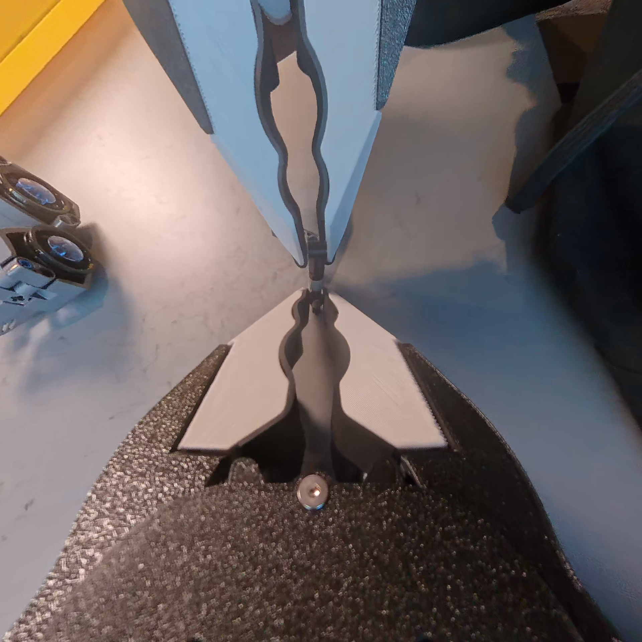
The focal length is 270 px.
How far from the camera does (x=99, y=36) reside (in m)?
0.234

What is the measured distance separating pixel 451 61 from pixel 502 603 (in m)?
0.298

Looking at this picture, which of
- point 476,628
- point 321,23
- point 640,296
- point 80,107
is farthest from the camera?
point 80,107

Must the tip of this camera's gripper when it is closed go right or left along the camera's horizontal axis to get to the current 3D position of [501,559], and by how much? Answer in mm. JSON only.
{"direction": "right", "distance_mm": 29}

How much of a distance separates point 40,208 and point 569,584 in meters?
0.247

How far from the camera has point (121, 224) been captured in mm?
181

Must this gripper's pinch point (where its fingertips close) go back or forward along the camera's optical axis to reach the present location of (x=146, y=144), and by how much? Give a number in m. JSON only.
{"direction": "forward", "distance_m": 0.046}

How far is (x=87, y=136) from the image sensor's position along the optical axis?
20.4 cm

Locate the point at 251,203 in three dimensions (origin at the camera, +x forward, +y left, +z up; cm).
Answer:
(18.0, 4.6, 7.9)

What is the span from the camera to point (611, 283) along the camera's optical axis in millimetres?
122

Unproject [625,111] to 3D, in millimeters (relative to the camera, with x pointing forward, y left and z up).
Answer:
(104, -118, 81)

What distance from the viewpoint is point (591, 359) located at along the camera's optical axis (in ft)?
0.464

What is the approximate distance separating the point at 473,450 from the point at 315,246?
0.102m

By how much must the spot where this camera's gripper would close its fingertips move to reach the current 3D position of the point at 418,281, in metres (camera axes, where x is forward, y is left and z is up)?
(0.006, -0.058, 0.009)

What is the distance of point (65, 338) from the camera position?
6.35 inches

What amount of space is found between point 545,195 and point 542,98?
0.267 ft

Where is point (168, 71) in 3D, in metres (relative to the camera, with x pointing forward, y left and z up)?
(0.089, 0.050, 0.082)

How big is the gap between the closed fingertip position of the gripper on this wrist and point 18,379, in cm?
18.2

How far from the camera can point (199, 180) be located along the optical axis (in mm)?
188

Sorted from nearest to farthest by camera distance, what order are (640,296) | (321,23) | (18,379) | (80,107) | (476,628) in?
(476,628) < (321,23) < (640,296) < (18,379) < (80,107)

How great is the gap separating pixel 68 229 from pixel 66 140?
10.1 cm

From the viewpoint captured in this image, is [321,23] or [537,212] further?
[537,212]

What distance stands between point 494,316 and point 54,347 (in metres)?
0.257

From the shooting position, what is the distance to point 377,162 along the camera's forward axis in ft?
0.602

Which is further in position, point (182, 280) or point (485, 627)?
point (182, 280)

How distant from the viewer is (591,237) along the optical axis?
12.7 centimetres
